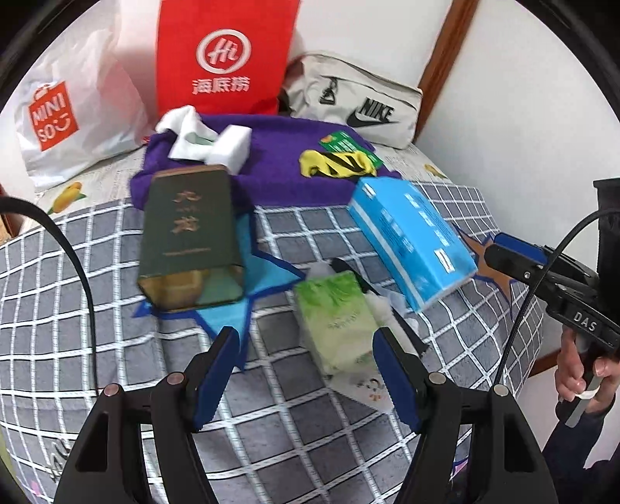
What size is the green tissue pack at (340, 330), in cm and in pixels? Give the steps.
Real size ~ 7.6 cm
Endpoints: (329, 276), (349, 370)
Size in pixels = sqrt((349 - 329)**2 + (370 - 276)**2) = 96 px
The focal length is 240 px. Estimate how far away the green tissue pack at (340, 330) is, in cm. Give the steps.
Distance = focal length * real size / size in pixels = 240 * 7.6 / 96 = 19.0 cm
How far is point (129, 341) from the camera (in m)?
0.152
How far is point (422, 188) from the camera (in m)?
0.381
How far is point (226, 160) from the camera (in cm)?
23.1
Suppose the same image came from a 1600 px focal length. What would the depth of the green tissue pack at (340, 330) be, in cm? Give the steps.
Distance = focal length * real size / size in pixels = 1600 * 7.6 / 96 = 126.7 cm
